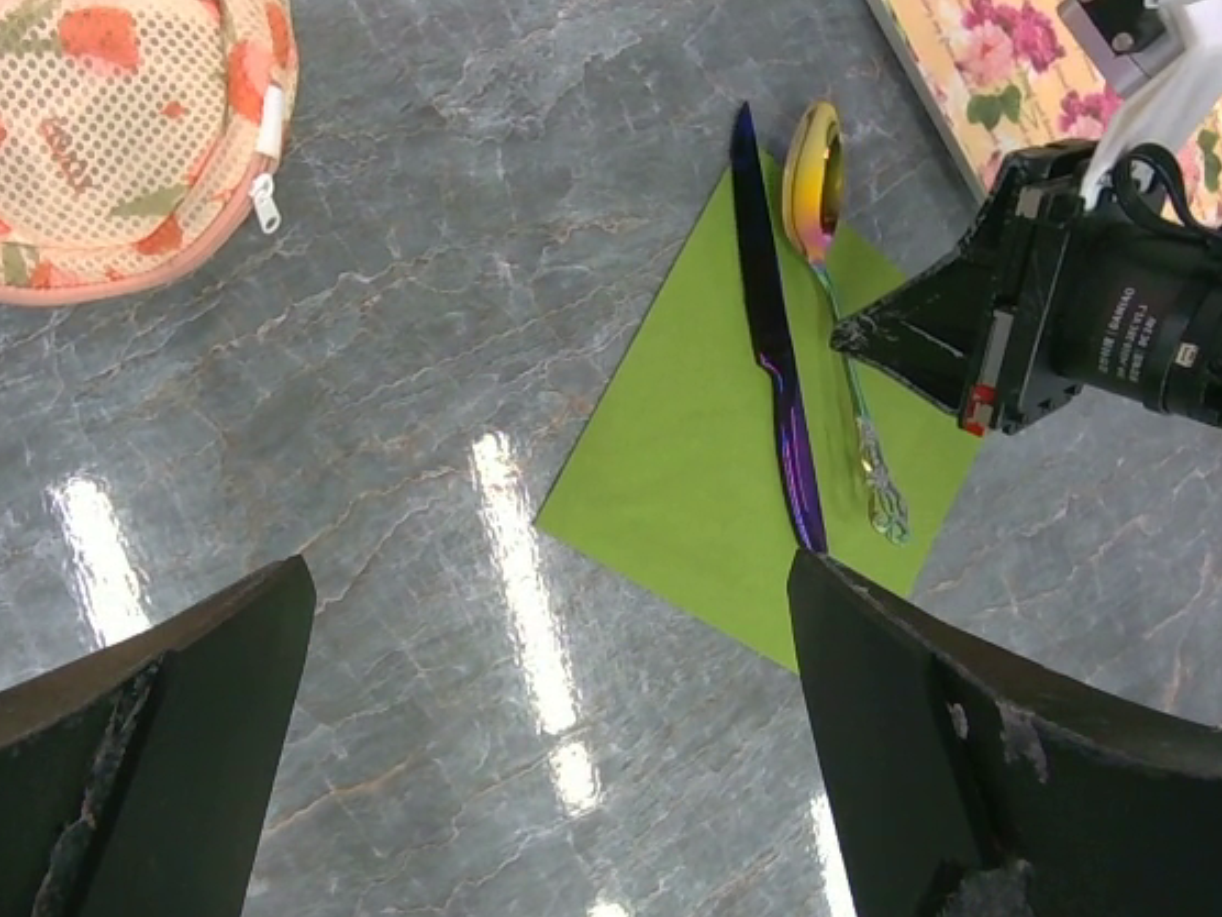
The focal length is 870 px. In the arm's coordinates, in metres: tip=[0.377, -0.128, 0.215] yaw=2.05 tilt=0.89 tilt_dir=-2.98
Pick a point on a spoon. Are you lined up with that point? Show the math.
Spoon: at (812, 190)
Where the gripper would land, going straight down: (369, 495)
Offset right in the image ~ 0.186 m
Offset up in the image ~ 0.128 m
Image right, in the arm's axes = (cos(yaw), sin(yaw)) = (cos(2.05), sin(2.05)) = (-0.461, 0.887)
Image up, in the arm's axes = (-sin(yaw), cos(yaw)) = (-0.887, -0.461)
Move = offset right * image right + offset up * image up = 0.186 * (-0.461, 0.887) + 0.128 * (-0.887, -0.461) = (-0.199, 0.106) m
Target = tip + move = (0.377, -0.128) + (-0.199, 0.106) = (0.178, -0.022) m
Length of the move = sqrt((-0.199)**2 + 0.106**2) = 0.225 m
Lined up (within 0.02 m)? 0.225 >= 0.02, so no
